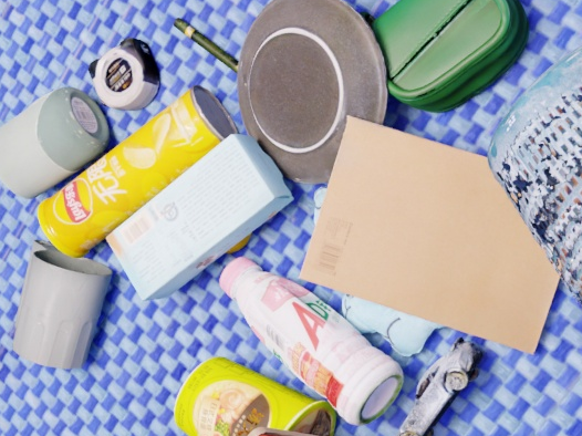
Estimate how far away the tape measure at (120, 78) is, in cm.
104.5
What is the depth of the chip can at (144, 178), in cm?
101.5
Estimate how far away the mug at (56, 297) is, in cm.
106.2
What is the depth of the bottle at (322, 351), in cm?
93.0
